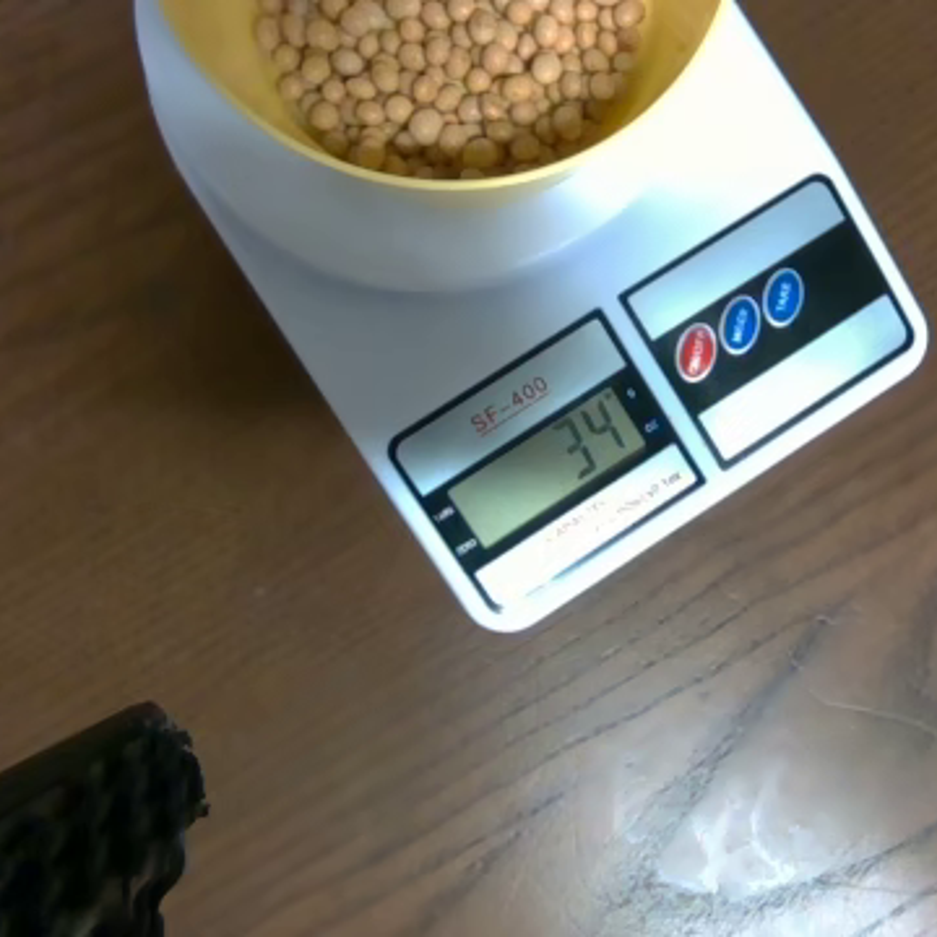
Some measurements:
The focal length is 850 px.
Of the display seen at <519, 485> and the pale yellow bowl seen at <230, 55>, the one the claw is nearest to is the display.
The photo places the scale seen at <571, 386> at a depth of 8.9 inches.
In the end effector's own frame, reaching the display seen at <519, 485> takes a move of 0.7 inches left, 1.2 inches down and 5.1 inches forward.
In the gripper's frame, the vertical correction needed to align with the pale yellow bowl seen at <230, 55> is 2.9 inches up.
